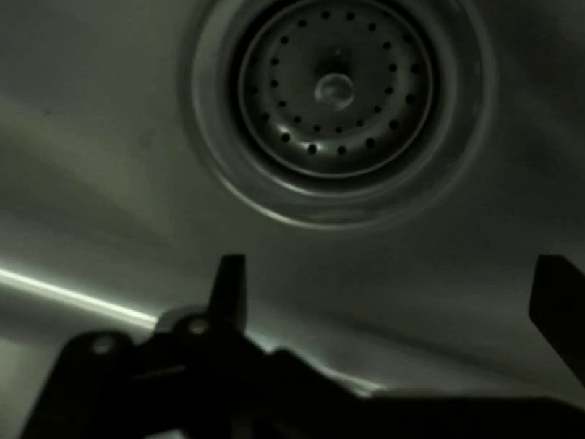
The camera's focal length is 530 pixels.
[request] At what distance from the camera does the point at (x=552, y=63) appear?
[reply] Roughly 19.5 cm.
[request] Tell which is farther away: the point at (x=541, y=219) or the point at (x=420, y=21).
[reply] The point at (x=541, y=219).
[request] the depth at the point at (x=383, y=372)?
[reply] Roughly 28.3 cm.
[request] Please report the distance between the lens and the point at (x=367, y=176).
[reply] Roughly 23.1 cm.
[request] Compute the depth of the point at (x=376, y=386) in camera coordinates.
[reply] Roughly 28.3 cm.
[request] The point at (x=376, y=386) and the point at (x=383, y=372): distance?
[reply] Roughly 0.8 cm.
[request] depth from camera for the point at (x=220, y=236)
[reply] Roughly 25.0 cm.
